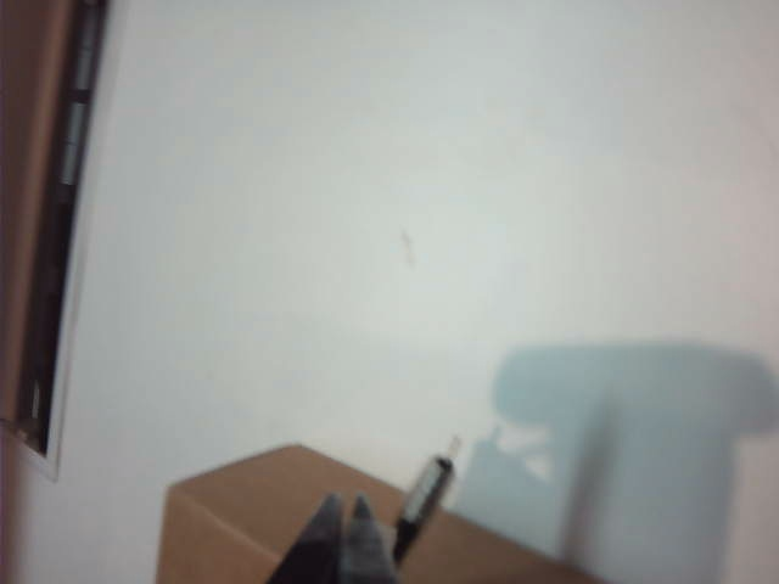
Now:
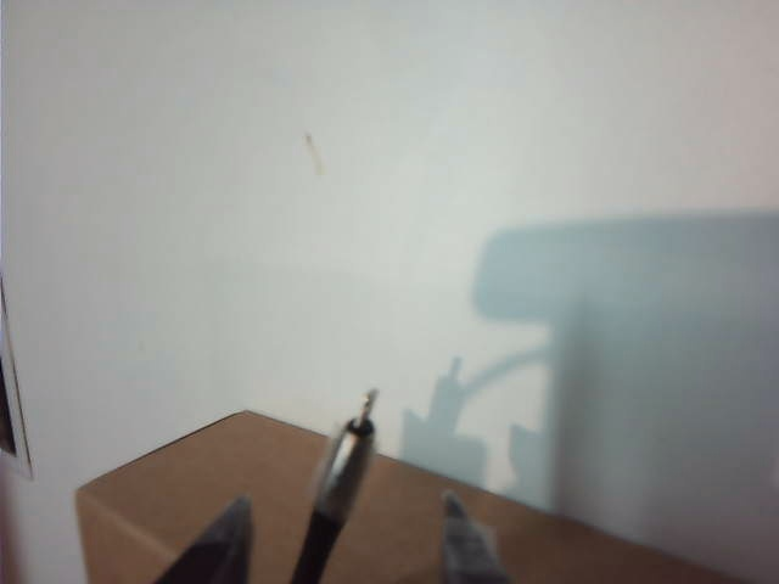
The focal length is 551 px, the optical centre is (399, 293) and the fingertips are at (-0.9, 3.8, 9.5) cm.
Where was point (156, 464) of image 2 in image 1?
[233, 475]
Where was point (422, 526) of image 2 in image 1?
[458, 555]
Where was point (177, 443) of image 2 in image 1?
[247, 462]
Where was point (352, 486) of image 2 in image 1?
[433, 504]
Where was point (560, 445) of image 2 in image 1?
[574, 509]
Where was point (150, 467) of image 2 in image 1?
[229, 477]
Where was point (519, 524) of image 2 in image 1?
[534, 566]
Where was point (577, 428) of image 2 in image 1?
[590, 497]
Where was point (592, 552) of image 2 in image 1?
out of view
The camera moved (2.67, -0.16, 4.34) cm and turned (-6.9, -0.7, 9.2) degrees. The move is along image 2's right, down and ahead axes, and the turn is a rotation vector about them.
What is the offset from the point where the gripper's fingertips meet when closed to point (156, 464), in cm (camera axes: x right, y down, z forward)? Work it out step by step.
Same point in image 1: (233, 475)
Lens distortion: small
Without the rotation = (233, 475) rotated by (6.9, 0.7, -9.2) degrees = (271, 426)
Parallax in x = 271 - 156 = 115 px
Pixels from centre = 271 - 399 = -128 px
Depth = (focal length * move right - pixels from centre * move ahead) / parallax = (551 * 2.67 - (-128) * 4.34) / 115 = (1471.17 - (-555.52)) / 115 = 2026.69 / 115 = 17.6 cm
Right of the camera = (x - centre x) * depth / focal length = (156 - 399) * 17.6 / 551 = -7.8 cm
Down from the camera = (y - centre y) * depth / focal length = (464 - 293) * 17.6 / 551 = 5.5 cm
Offset = (right, down, depth) - fingertips = (-7.8, 5.5, 17.6) - (-0.9, 3.8, 9.5) = (-6.9, 1.7, 8.1) cm
Would the fingertips close on that exact spot? no
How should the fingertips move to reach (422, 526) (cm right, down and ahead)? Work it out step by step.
Same point in image 1: (458, 555)
Lens distortion: small
Without the rotation = (458, 555) rotated by (6.9, 0.7, -9.2) degrees = (496, 466)
Parallax in x = 496 - 422 = 74 px
Pixels from centre = 496 - 399 = 97 px
Depth = (focal length * move right - pixels from centre * move ahead) / parallax = (551 * 2.67 - 97 * 4.34) / 74 = (1471.17 - 420.98) / 74 = 1050.19 / 74 = 14.2 cm
Right of the camera = (x - centre x) * depth / focal length = (422 - 399) * 14.2 / 551 = 0.6 cm
Down from the camera = (y - centre y) * depth / focal length = (526 - 293) * 14.2 / 551 = 6.0 cm
Offset = (right, down, depth) - fingertips = (0.6, 6.0, 14.2) - (-0.9, 3.8, 9.5) = (1.5, 2.2, 4.7) cm
Would the fingertips close on that exact spot? no
